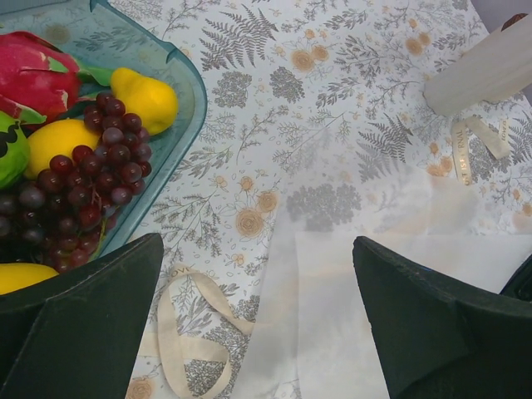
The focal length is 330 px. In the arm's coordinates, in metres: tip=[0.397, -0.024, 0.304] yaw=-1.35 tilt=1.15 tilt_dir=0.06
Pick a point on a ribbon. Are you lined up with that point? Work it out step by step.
Ribbon: pixel (165, 344)
Going straight down, the gripper lands at: (182, 268)
Offset right in the picture ~ -0.015 m
Offset up in the picture ~ -0.089 m
Picture right, in the arm's axes = (cos(yaw), sin(yaw)) = (cos(-1.35), sin(-1.35)) = (0.219, -0.976)
Picture up, in the arm's axes = (-sin(yaw), cos(yaw)) = (0.976, 0.219)
Move = offset right * picture right + offset up * picture up = -0.015 * (0.219, -0.976) + (-0.089) * (0.976, 0.219) = (-0.090, -0.005) m
Target = tip + move = (0.397, -0.024) + (-0.090, -0.005) = (0.307, -0.029) m
Length of the move = sqrt((-0.090)**2 + (-0.005)**2) = 0.090 m
Lined up (within 0.02 m)? 0.090 >= 0.02, so no
